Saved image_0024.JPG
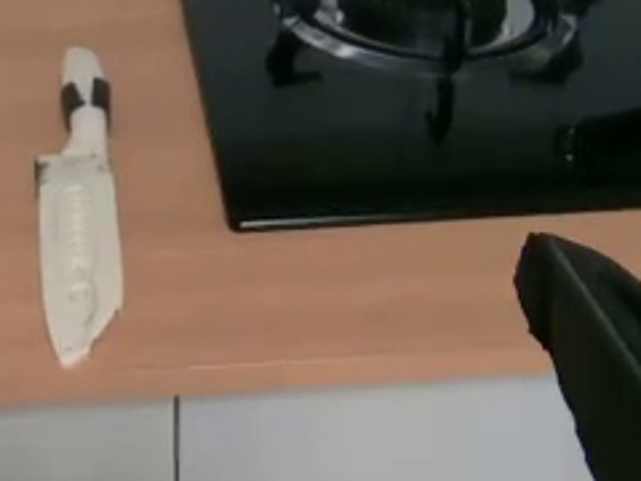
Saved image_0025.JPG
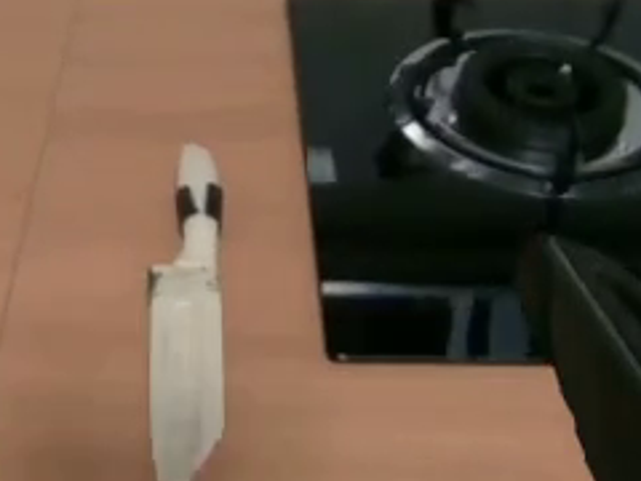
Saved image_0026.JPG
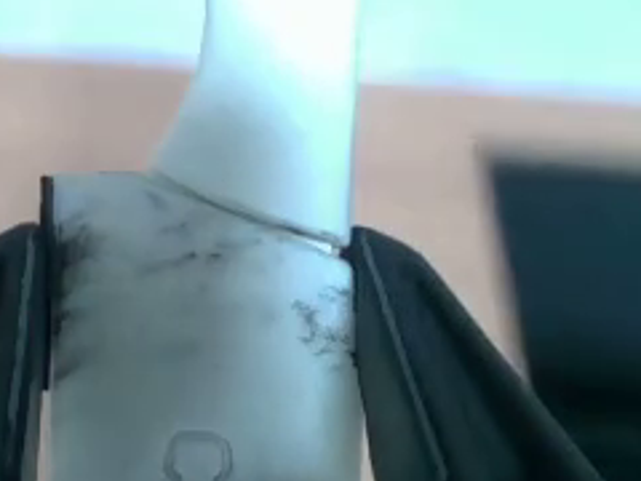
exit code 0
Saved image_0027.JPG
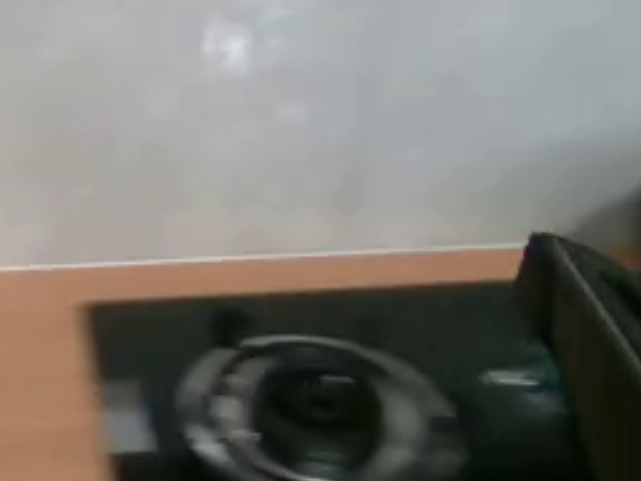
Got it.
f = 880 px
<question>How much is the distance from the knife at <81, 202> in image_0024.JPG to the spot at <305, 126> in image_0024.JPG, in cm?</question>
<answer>13.7</answer>
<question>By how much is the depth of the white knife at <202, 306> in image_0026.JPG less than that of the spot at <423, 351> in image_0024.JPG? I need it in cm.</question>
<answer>25.5</answer>
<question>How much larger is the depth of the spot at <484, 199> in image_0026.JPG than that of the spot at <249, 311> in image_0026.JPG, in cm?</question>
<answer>38.0</answer>
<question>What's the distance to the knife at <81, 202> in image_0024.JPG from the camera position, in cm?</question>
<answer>39.5</answer>
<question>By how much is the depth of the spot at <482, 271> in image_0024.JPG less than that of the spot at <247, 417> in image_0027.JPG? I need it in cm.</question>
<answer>24.0</answer>
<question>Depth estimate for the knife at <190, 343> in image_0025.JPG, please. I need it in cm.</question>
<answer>44.4</answer>
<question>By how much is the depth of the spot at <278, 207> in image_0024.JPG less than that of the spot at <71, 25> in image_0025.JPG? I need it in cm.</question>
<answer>24.4</answer>
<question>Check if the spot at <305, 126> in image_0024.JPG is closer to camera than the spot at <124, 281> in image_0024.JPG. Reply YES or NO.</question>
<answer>NO</answer>
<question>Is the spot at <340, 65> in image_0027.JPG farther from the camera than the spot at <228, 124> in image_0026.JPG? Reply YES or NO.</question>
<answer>YES</answer>
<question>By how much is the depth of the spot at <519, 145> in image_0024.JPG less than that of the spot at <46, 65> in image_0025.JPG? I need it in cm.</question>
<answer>13.5</answer>
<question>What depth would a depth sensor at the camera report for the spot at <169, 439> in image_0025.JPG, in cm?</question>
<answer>40.6</answer>
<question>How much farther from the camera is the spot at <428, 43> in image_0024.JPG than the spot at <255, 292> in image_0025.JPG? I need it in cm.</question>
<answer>7.3</answer>
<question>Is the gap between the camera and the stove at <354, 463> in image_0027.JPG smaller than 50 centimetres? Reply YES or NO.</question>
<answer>NO</answer>
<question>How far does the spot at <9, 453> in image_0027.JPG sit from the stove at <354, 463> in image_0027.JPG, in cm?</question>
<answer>24.4</answer>
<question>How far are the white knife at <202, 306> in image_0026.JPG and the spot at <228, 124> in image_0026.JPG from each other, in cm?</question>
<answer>3.0</answer>
